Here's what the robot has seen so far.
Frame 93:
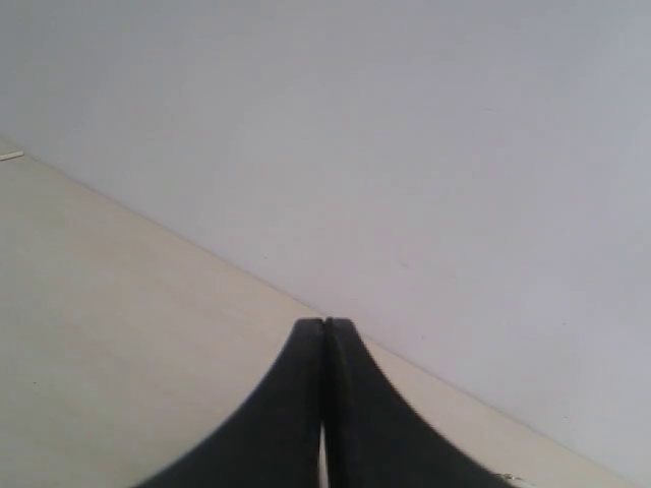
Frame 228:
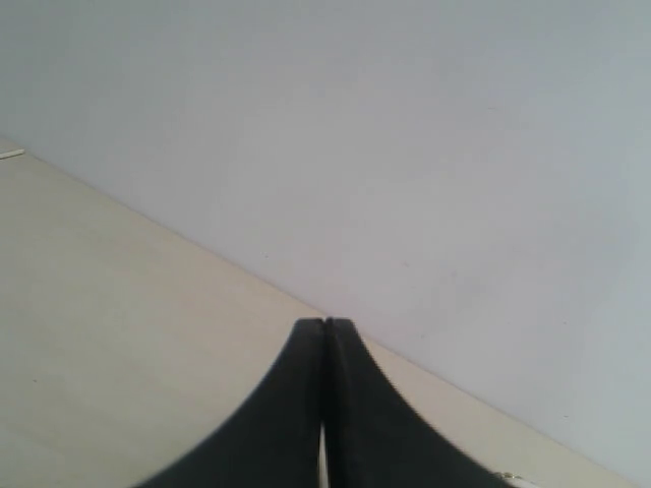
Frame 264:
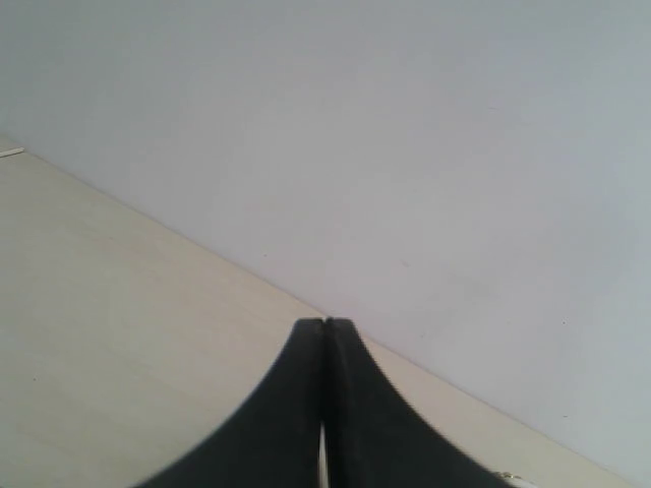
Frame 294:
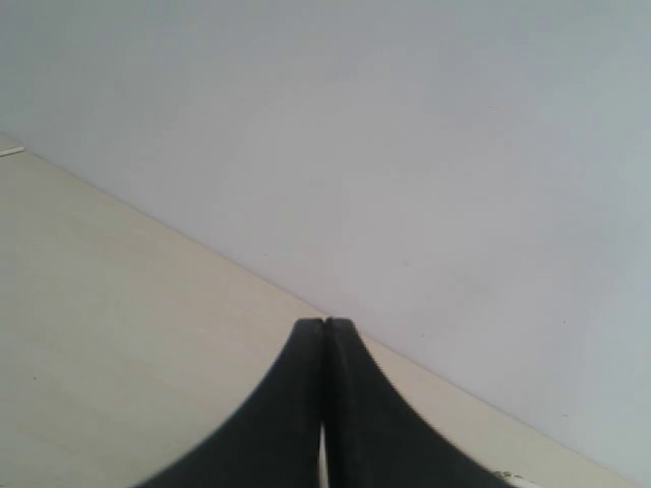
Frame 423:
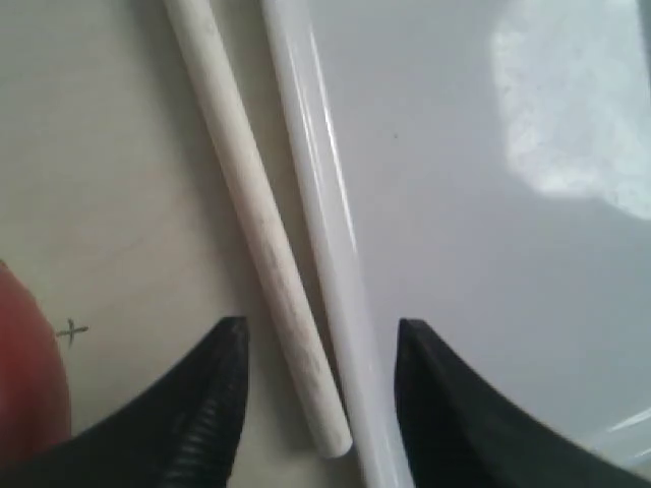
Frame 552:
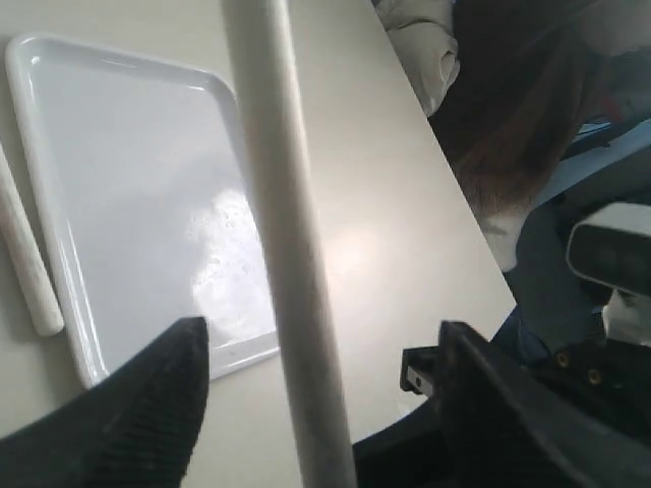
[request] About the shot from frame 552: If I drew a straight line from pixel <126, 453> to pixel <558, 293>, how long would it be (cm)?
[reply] 337.1
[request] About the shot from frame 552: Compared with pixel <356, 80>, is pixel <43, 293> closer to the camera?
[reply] yes
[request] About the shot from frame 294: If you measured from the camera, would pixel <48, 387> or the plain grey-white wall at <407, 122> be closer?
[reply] pixel <48, 387>
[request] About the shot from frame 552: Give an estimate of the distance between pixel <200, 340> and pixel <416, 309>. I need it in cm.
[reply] 48.8
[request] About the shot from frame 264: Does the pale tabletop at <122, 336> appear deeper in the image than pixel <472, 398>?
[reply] no
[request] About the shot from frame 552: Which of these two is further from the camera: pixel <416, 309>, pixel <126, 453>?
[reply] pixel <416, 309>
